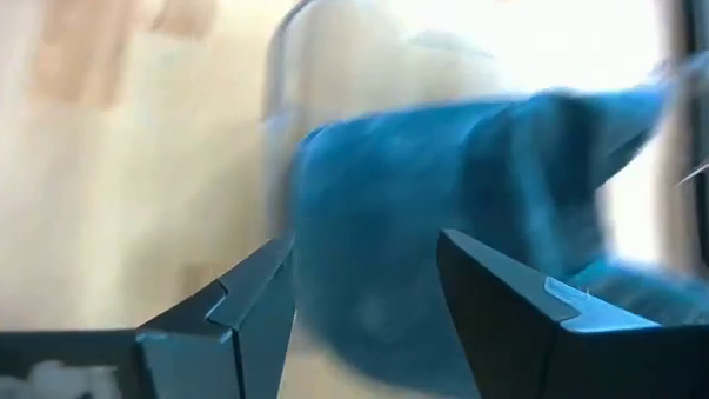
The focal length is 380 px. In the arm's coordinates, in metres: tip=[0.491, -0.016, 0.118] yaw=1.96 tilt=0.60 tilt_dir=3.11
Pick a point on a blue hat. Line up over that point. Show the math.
Blue hat: pixel (459, 211)
Going straight down, the gripper lands at: (325, 254)
Error right in the picture ≈ 0.051 m
Error up in the picture ≈ 0.018 m
Picture right, in the arm's axes = (cos(yaw), sin(yaw)) = (cos(1.96), sin(1.96)) = (-0.379, 0.925)
Picture up, in the arm's axes = (-sin(yaw), cos(yaw)) = (-0.925, -0.379)
Move = error right × picture right + error up × picture up = 0.051 × (-0.379, 0.925) + 0.018 × (-0.925, -0.379) = (-0.036, 0.040) m
New position = tip + move = (0.491, -0.016) + (-0.036, 0.040) = (0.455, 0.024) m
Length of the move = √((-0.036)² + 0.040²) = 0.054 m
Lined up to begin with (within 0.02 m)? 0.054 ≥ 0.02, so no
